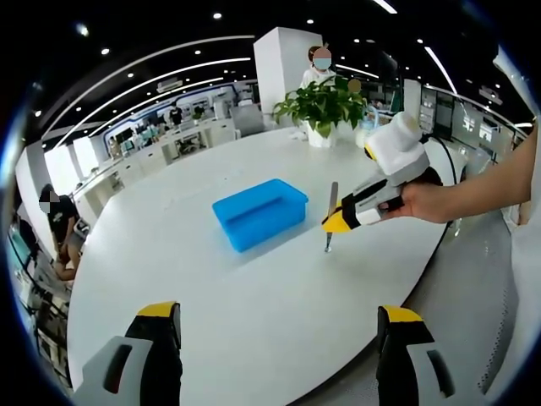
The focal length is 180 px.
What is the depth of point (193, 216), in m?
0.427
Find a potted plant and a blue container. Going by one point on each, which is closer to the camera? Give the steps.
Potted plant: at (324, 105), depth: about 54.4 cm
Blue container: at (269, 207), depth: about 41.6 cm
Comparison: 41.6 < 54.4
Answer: blue container
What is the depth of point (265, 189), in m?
0.415
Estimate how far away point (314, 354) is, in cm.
16.9
